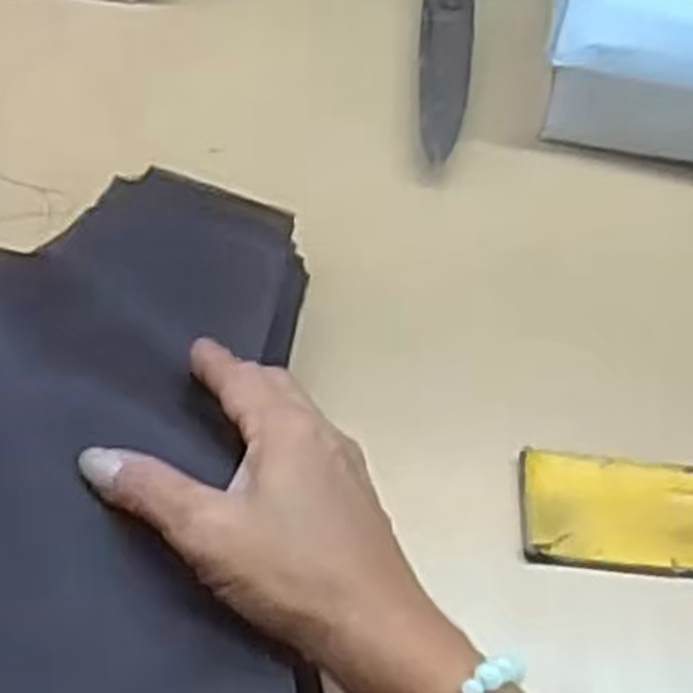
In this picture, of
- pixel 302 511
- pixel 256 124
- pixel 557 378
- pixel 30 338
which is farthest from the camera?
pixel 256 124

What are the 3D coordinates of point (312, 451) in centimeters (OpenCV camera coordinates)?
(-1.1, 3.3, 32.3)

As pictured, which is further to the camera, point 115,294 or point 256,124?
point 256,124

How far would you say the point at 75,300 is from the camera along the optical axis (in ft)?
1.284

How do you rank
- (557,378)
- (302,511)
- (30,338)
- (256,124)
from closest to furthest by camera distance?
(302,511) < (30,338) < (557,378) < (256,124)

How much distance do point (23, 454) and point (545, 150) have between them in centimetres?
29.7

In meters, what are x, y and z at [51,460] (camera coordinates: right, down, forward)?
(-0.100, 0.038, 0.343)

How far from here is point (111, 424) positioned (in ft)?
1.178

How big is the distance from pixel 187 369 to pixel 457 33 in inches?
10.16

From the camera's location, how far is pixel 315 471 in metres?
0.318

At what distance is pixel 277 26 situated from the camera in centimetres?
56.1

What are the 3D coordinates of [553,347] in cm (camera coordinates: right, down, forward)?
(8.9, 0.3, 47.9)

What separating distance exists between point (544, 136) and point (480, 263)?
0.077m

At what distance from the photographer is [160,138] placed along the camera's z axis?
0.520 meters

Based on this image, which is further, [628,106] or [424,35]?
[424,35]

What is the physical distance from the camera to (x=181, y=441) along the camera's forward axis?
359 millimetres

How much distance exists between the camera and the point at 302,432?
326mm

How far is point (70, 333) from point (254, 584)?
0.136 metres

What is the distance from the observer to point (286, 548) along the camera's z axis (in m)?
0.297

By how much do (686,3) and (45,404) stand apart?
312 mm

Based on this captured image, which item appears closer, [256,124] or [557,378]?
[557,378]

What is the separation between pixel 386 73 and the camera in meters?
0.539

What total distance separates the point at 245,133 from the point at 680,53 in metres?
0.193
